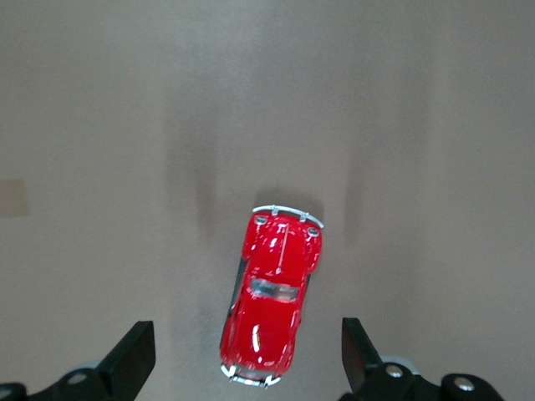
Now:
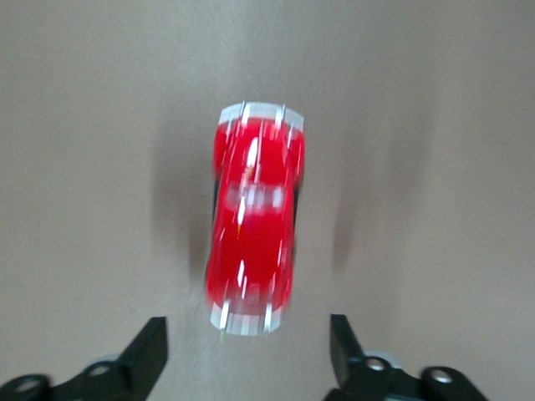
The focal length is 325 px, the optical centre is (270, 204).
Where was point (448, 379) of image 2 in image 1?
on the gripper
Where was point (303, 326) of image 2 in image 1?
out of view
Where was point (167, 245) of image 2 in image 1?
out of view
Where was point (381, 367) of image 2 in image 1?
on the gripper
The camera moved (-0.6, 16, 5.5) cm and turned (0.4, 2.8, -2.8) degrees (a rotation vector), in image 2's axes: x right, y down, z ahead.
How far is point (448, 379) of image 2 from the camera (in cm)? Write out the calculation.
Match in image 1: it moves with the camera, so can't triangulate
Depth by eye ≈ 9.7 cm
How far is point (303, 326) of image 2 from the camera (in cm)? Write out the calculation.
Match in image 1: out of view, so can't triangulate
Depth by eye ≈ 17.9 cm
